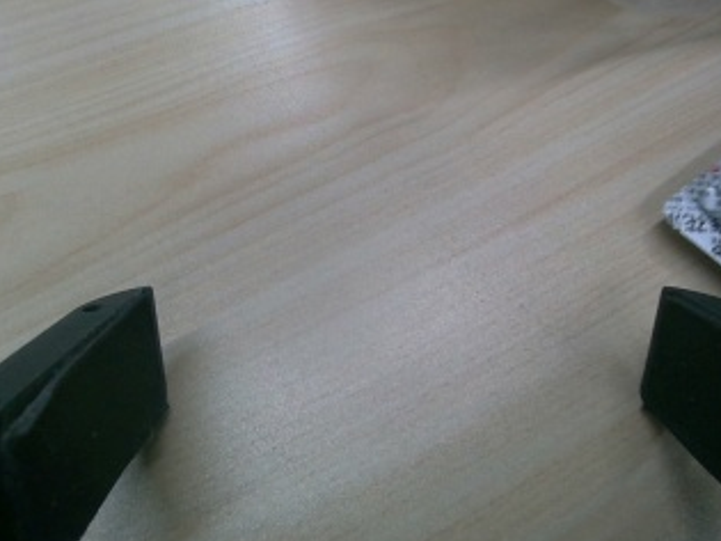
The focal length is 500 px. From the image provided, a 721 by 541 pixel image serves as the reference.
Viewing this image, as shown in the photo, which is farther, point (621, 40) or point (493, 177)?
point (621, 40)

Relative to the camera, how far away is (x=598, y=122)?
13.3cm

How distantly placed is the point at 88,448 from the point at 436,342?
0.07 metres

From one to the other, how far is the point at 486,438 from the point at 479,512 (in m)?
0.01

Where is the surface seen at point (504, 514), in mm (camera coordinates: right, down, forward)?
(26, 45, 91)

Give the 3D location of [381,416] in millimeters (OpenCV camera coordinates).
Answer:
(4, 29, 99)

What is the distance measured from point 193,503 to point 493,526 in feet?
0.18

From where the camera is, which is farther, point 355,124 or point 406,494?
point 355,124

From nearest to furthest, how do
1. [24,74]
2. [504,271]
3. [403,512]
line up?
[403,512] → [504,271] → [24,74]

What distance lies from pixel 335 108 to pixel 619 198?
0.08m

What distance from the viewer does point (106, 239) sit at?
0.381ft

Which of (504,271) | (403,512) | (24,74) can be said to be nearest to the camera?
(403,512)

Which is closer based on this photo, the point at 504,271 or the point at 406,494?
the point at 406,494

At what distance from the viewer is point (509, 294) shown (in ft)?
0.36

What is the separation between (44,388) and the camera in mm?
60

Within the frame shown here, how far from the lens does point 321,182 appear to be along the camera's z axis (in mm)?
124

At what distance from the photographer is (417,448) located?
0.10 m

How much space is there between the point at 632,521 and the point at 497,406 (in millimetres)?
30

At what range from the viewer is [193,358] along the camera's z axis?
0.10m

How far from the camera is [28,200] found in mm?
121

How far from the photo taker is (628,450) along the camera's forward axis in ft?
0.32

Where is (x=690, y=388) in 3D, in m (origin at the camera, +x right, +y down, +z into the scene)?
(0.050, 0.018, 0.076)
